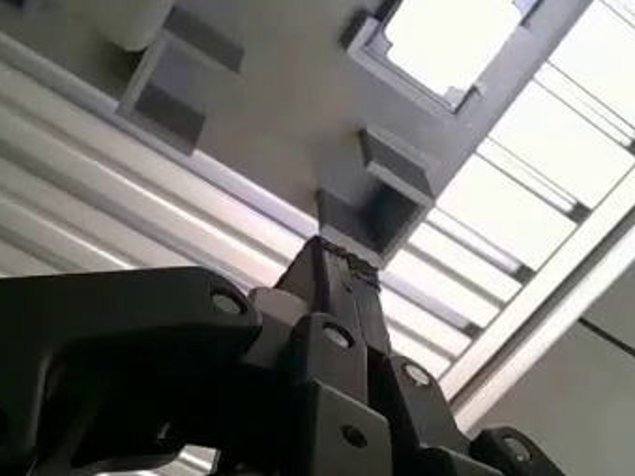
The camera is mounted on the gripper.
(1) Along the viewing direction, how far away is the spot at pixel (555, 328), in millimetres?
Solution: 383 mm
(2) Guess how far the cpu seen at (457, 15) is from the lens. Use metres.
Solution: 0.295 m
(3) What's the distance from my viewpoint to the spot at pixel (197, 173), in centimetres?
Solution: 34.4 cm
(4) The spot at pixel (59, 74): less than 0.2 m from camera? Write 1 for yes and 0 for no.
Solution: 0
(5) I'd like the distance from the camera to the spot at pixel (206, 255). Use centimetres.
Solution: 36.1 cm
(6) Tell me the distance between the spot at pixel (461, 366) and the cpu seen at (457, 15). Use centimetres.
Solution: 18.5 cm
